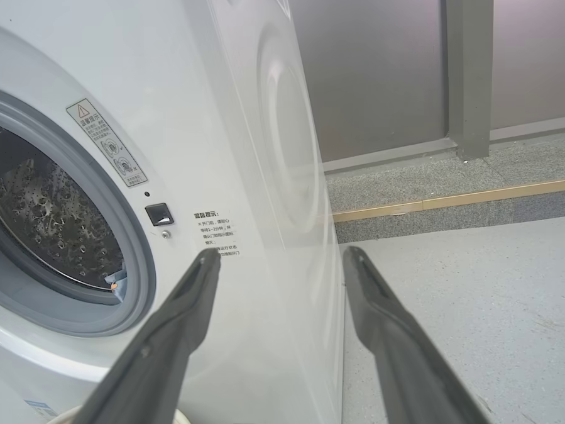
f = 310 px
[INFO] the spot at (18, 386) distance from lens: 53.0 centimeters
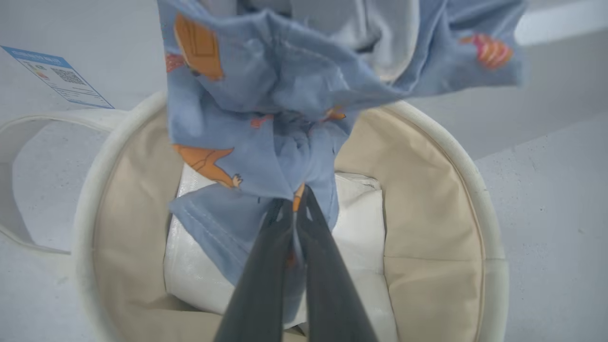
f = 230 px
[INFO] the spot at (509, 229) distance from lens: 46.2 centimeters
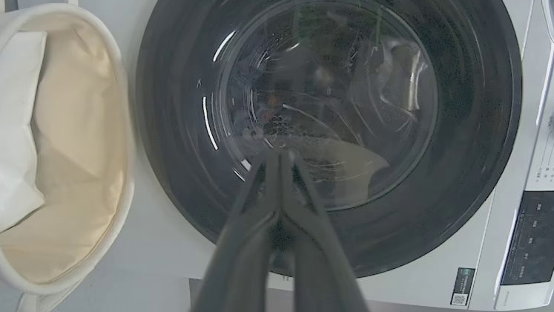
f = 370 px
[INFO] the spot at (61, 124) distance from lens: 52.1 centimeters
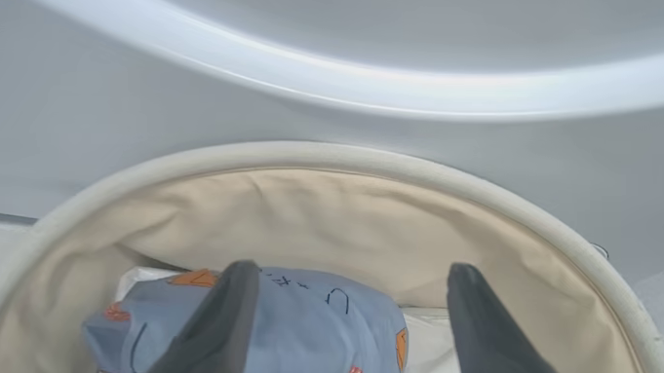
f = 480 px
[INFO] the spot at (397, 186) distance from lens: 26.2 centimeters
